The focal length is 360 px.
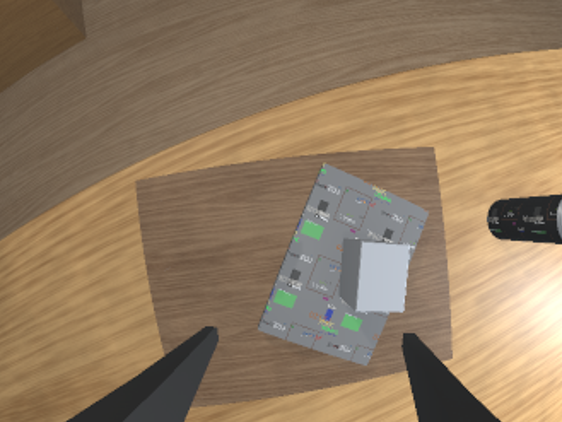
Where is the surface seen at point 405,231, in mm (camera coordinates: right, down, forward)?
(136, 21, 372)

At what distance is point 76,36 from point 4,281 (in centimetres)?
127.8

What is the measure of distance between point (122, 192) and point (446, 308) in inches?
16.08

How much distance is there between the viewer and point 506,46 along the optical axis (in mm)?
1347

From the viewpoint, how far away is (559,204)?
269 millimetres

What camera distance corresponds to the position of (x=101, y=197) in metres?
0.380

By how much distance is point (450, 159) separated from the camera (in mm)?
398

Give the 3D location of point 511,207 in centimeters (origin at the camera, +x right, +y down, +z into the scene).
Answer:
(26.1, -1.1, 34.7)

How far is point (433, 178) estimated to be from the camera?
39.5cm

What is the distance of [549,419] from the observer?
390mm

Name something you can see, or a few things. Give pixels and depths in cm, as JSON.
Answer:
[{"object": "box", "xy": [374, 275], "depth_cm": 29.4}, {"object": "can", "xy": [540, 219], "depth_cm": 29.2}, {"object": "book", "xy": [318, 265], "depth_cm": 36.7}]

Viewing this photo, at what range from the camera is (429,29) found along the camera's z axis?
1.329 metres

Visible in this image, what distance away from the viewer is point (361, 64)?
130.7cm
